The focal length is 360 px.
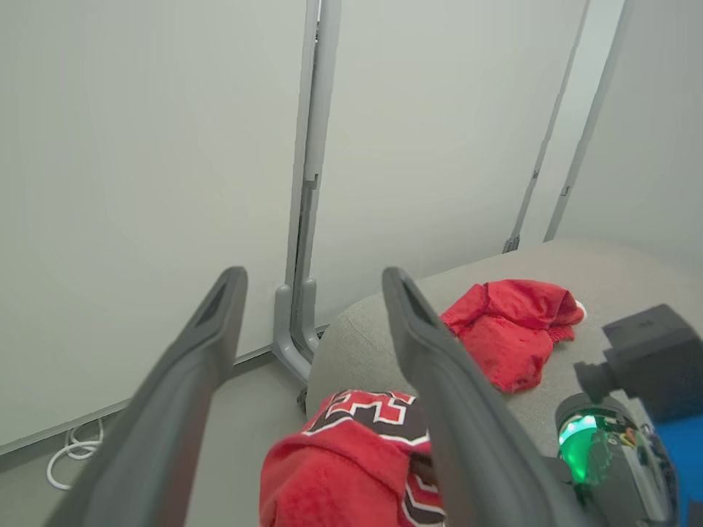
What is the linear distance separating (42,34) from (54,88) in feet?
0.208

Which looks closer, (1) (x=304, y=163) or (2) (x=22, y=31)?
(2) (x=22, y=31)

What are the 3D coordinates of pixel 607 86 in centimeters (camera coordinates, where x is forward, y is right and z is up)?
(118.1, 83.8, 58.2)

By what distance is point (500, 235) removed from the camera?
4.805ft

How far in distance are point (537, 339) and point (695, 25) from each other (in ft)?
3.893

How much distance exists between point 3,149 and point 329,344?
0.524 meters

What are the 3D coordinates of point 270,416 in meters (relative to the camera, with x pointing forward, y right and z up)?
(0.786, -0.178, -0.338)

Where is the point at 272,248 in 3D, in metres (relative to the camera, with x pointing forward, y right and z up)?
(0.765, -0.169, 0.032)

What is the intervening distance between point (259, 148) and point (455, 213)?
740 millimetres

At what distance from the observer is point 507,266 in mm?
796

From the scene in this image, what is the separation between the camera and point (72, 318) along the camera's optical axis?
0.544 meters

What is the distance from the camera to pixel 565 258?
86.8cm

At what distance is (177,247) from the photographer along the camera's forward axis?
24.35 inches

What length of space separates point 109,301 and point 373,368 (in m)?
0.450

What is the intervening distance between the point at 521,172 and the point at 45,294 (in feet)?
4.707

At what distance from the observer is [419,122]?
2.938ft

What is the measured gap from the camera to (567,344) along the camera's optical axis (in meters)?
0.517

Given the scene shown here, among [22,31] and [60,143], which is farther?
[60,143]

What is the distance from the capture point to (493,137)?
44.94 inches

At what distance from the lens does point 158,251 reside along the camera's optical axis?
1.962 feet

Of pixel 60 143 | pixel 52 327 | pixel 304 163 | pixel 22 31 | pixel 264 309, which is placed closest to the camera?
pixel 22 31

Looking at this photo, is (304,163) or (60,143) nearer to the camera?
(60,143)

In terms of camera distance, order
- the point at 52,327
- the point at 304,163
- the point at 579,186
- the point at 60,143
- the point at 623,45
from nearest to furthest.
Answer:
the point at 60,143, the point at 52,327, the point at 304,163, the point at 623,45, the point at 579,186
